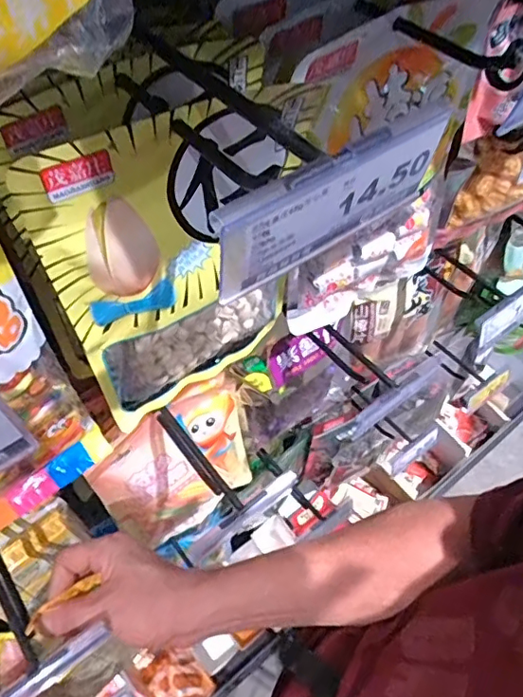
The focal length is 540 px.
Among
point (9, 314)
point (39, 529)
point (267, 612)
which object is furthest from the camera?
point (39, 529)

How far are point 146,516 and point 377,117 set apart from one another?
453 millimetres

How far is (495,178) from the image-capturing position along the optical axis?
0.478 metres

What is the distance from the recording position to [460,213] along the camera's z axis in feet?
1.647

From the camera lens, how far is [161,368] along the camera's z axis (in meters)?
0.395

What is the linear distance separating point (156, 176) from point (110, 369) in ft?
0.476

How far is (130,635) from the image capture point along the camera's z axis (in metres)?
0.375

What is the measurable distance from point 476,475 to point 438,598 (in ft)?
4.038

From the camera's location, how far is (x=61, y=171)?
0.820ft

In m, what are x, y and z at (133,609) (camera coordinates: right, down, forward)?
(-0.090, 0.183, 0.380)

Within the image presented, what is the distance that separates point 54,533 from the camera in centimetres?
49.8

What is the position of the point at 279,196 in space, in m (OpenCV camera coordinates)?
(0.005, -0.047, 0.169)

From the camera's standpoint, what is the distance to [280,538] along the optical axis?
1232mm

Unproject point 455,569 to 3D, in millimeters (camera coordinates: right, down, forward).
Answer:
(136, 155, 379)

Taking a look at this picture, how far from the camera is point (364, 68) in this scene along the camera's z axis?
1.100 feet

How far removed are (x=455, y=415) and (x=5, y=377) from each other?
122.1 centimetres

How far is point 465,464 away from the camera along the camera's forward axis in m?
1.212

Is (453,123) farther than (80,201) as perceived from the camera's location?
Yes

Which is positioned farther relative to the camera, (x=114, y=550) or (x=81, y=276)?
(x=114, y=550)

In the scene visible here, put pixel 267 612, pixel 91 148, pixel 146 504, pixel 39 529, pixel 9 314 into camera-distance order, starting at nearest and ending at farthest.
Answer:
pixel 91 148 → pixel 9 314 → pixel 267 612 → pixel 39 529 → pixel 146 504

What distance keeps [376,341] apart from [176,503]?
321 mm

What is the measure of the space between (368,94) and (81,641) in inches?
15.94

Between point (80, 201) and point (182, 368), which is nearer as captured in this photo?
point (80, 201)
